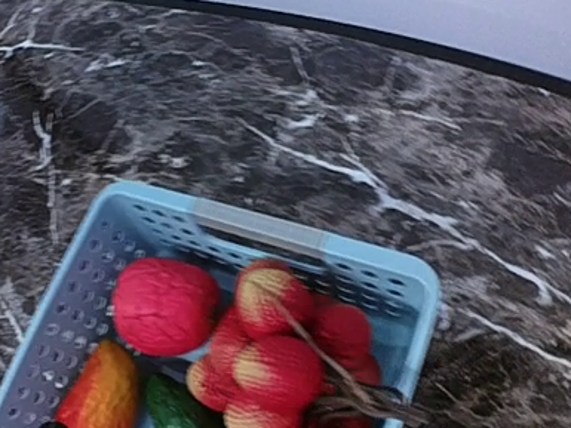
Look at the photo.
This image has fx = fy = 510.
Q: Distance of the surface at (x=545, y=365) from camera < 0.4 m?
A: yep
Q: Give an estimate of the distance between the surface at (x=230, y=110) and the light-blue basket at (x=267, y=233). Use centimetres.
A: 18.6 cm
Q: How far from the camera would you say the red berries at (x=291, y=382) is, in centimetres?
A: 20.8 cm
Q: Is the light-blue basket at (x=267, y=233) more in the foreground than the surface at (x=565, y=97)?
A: yep
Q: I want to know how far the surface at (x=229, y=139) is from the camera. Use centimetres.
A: 41.0 cm
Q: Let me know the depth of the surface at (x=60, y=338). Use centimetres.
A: 28.7 cm
